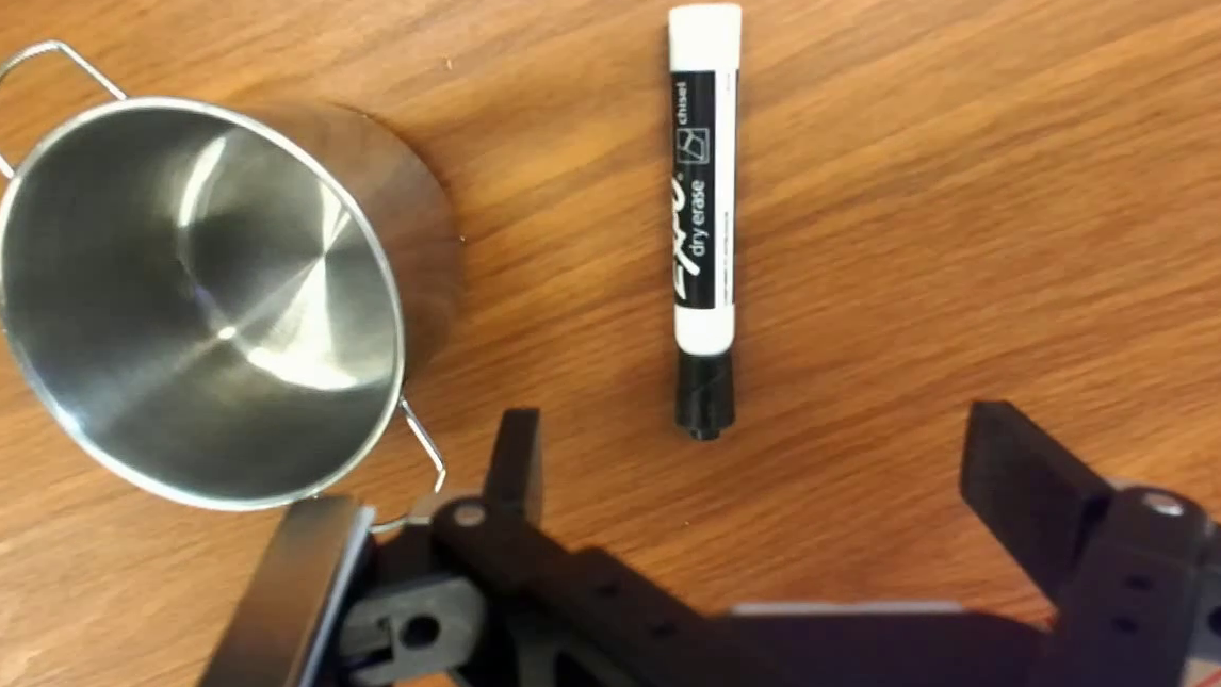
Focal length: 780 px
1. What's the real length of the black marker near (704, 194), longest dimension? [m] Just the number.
0.129
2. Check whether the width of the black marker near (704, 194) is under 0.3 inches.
Nope
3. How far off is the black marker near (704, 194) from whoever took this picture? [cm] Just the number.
22.1
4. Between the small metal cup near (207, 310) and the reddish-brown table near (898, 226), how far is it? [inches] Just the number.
8.5
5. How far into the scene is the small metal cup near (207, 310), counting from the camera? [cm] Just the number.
24.7
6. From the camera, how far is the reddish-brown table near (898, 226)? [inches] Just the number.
9.2
